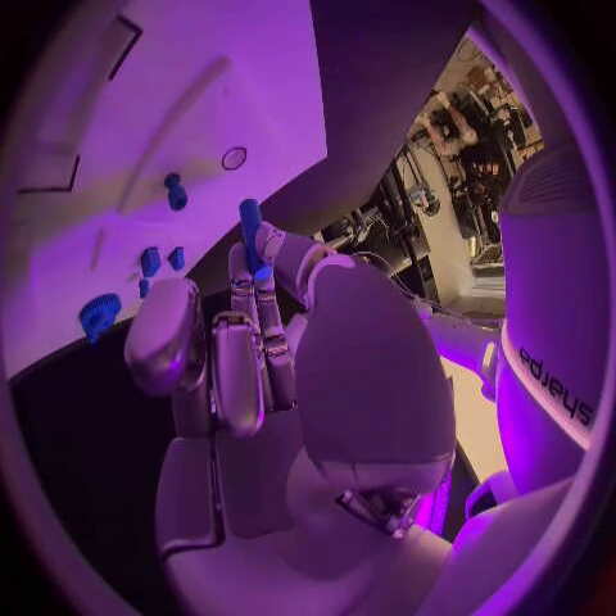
The spot at pixel (231, 164) — depth? Round it. Use a full sentence. Answer: In camera coordinates, the spot at pixel (231, 164) has a depth of 12 centimeters.
Does the spot at pixel (194, 141) lie farther from the camera than the spot at pixel (158, 232)? Answer: No
Report the depth value at the spot at pixel (175, 168). Round it. Use a full sentence. Answer: Along the camera's viewing axis, the spot at pixel (175, 168) is 8 centimeters out.
I'm trying to figure out if the spot at pixel (374, 145) or the spot at pixel (270, 162) is closer to the camera. Which? Use a full sentence. Answer: From the camera's viewpoint, the closer of the spot at pixel (374, 145) and the spot at pixel (270, 162) is the spot at pixel (270, 162).
Compute the depth of the spot at pixel (354, 199) in camera coordinates. Round it. Use a full sentence. Answer: The distance from the camera to the spot at pixel (354, 199) is 47 centimeters.
Length of the straight line joining the spot at pixel (158, 232) and the spot at pixel (231, 164)? Round it. Use a full sentence. Answer: The direct distance between the spot at pixel (158, 232) and the spot at pixel (231, 164) works out to 9 centimeters.
How much is the distance from the spot at pixel (354, 199) to the spot at pixel (270, 162)? Round it. Use a full sentence. Answer: Taking depth into account, the spot at pixel (354, 199) and the spot at pixel (270, 162) are 40 centimeters apart.
